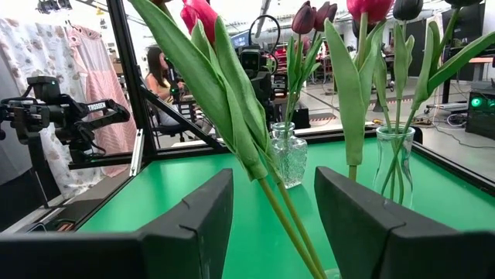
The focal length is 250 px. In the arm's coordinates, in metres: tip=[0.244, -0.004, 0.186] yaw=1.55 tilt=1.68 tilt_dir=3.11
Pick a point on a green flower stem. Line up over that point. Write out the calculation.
Green flower stem: pixel (277, 208)
Going straight down, the gripper lands: below the image
Offset right in the image ≈ 0.004 m
Offset up in the image ≈ 0.034 m
Image right, in the arm's axes = (cos(yaw), sin(yaw)) = (cos(1.55), sin(1.55)) = (0.021, 1.000)
Image up, in the arm's axes = (-sin(yaw), cos(yaw)) = (-1.000, 0.021)
Move = offset right × image right + offset up × image up = 0.004 × (0.021, 1.000) + 0.034 × (-1.000, 0.021) = (-0.034, 0.005) m
Target = tip + move = (0.244, -0.004) + (-0.034, 0.005) = (0.210, 0.001) m
Distance to move = √((-0.034)² + 0.005²) = 0.034 m
Lined up before moving (within 0.02 m)? 0.034 ≥ 0.02, so no
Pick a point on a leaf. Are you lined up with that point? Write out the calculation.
Leaf: pixel (346, 74)
Going straight down, the gripper lands: below the image
Offset right in the image ≈ 0.063 m
Offset up in the image ≈ 0.078 m
Image right, in the arm's axes = (cos(yaw), sin(yaw)) = (cos(1.55), sin(1.55)) = (0.021, 1.000)
Image up, in the arm's axes = (-sin(yaw), cos(yaw)) = (-1.000, 0.021)
Move = offset right × image right + offset up × image up = 0.063 × (0.021, 1.000) + 0.078 × (-1.000, 0.021) = (-0.077, 0.065) m
Target = tip + move = (0.244, -0.004) + (-0.077, 0.065) = (0.167, 0.061) m
Distance to move = √((-0.077)² + 0.065²) = 0.101 m
Lined up (within 0.02 m)? 0.101 ≥ 0.02, so no
